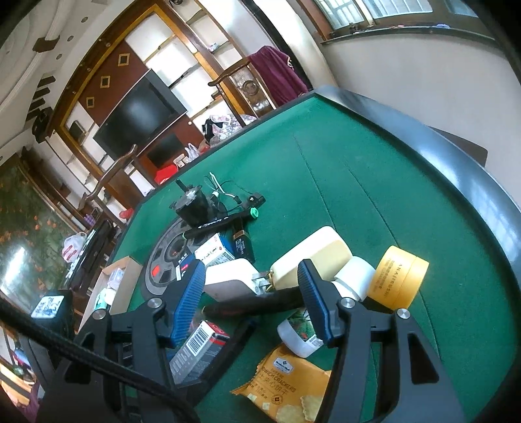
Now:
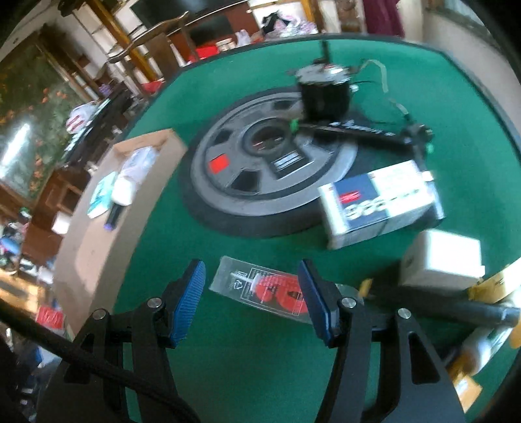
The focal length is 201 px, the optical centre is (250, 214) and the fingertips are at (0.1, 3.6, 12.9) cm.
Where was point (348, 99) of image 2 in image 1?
[205, 206]
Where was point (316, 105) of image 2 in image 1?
[191, 219]
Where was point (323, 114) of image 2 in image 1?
[195, 223]
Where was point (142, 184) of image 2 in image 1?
[117, 290]
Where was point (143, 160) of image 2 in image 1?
[117, 275]
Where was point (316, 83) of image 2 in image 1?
[181, 208]
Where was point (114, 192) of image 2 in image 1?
[105, 298]
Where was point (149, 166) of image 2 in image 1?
[120, 279]
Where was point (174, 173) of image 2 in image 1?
[137, 282]
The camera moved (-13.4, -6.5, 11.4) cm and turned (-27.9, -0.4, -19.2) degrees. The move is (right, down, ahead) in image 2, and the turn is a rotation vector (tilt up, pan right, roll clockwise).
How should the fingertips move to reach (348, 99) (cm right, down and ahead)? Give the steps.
In image 1: (205, 206)
Lens distortion: too large to triangulate
Estimated depth ≈ 15.7 cm
Right of the camera ≈ 9.7 cm
Down from the camera ≈ -11.3 cm
From the fingertips = (right, down, depth) − fingertips = (9.7, -11.3, 15.7) − (0.1, 3.6, 12.9) = (9.6, -14.9, 2.8) cm
If I closed now, would that point be between the fingertips? no
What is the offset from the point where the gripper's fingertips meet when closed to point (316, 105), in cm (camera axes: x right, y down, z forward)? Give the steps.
In image 1: (191, 219)
Lens distortion: too large to triangulate
Estimated depth ≈ 16.6 cm
Right of the camera ≈ 6.3 cm
Down from the camera ≈ -10.5 cm
From the fingertips = (right, down, depth) − fingertips = (6.3, -10.5, 16.6) − (0.1, 3.6, 12.9) = (6.2, -14.1, 3.7) cm
If I closed now, would that point be between the fingertips? no
